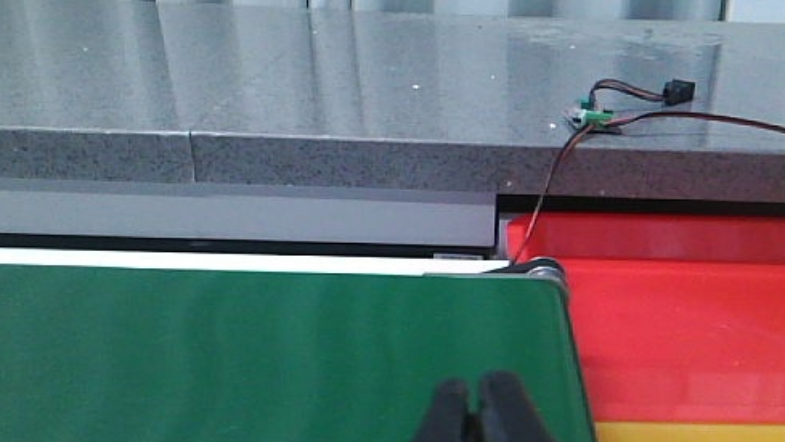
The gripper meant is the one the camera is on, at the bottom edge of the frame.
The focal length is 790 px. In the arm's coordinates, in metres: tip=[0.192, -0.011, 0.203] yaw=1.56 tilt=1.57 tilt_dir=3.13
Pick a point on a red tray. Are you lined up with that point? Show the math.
Red tray: pixel (715, 320)
Going straight down, the gripper lands: below the picture
Error right in the picture ≈ 0.157 m
Error up in the picture ≈ 0.370 m
Picture right, in the arm's axes = (cos(yaw), sin(yaw)) = (cos(1.56), sin(1.56)) = (0.011, 1.000)
Picture up, in the arm's axes = (-sin(yaw), cos(yaw)) = (-1.000, 0.011)
Move = error right × picture right + error up × picture up = 0.157 × (0.011, 1.000) + 0.370 × (-1.000, 0.011) = (-0.368, 0.161) m
Goal = tip + move = (0.192, -0.011) + (-0.368, 0.161) = (-0.176, 0.150) m
Length of the move = √((-0.368)² + 0.161²) = 0.402 m
Lined up (within 0.02 m)? 0.402 ≥ 0.02, so no
